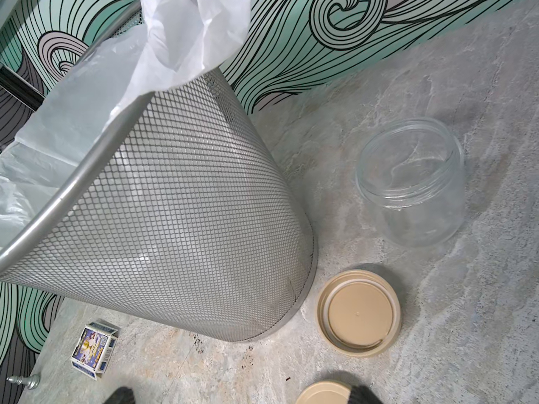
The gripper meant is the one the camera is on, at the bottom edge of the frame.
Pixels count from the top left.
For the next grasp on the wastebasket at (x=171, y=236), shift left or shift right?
left

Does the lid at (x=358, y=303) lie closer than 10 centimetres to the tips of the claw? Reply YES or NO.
NO

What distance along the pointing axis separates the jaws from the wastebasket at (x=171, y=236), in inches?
4.4

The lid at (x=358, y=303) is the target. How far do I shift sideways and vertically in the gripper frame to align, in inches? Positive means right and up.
(5.0, -4.2)

